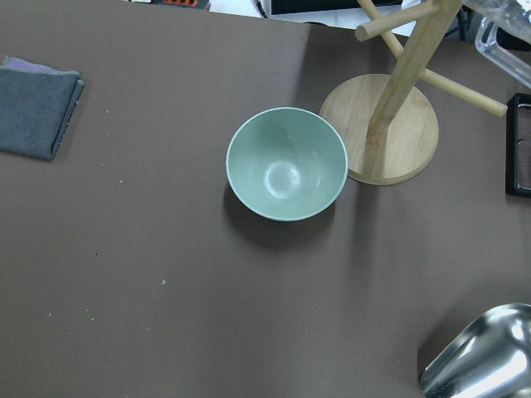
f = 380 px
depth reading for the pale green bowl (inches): 18.6
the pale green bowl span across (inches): 5.3
